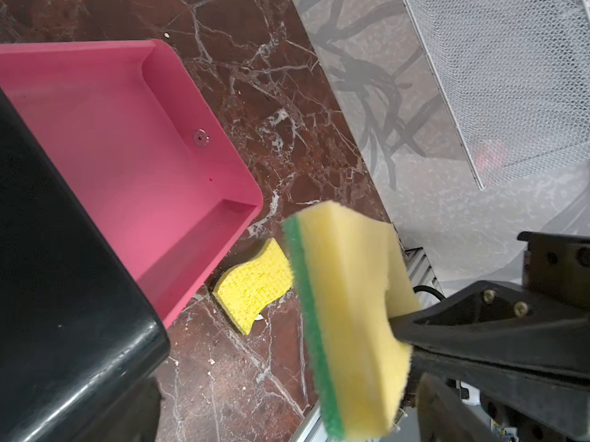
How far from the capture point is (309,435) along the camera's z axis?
1.415ft

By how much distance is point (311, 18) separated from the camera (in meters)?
0.703

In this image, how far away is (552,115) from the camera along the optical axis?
499mm

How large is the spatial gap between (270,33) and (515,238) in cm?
60.2

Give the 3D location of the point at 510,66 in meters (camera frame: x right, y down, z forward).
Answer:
(0.354, -0.240, 0.522)

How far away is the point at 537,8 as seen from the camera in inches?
18.48

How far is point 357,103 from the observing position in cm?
71.8

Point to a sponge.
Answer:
[346,314]

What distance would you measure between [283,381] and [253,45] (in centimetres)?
49.4

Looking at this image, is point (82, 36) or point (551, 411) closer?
point (551, 411)

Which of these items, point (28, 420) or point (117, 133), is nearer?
point (28, 420)

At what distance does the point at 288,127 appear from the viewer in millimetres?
542

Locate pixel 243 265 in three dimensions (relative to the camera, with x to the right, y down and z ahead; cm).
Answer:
(-6.6, 5.1, 39.4)

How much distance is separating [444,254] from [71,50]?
2.456ft

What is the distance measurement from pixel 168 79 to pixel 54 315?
0.713 feet

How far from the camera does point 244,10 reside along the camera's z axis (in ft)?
1.739

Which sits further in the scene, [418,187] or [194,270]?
[418,187]

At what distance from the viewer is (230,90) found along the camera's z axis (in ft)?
1.552
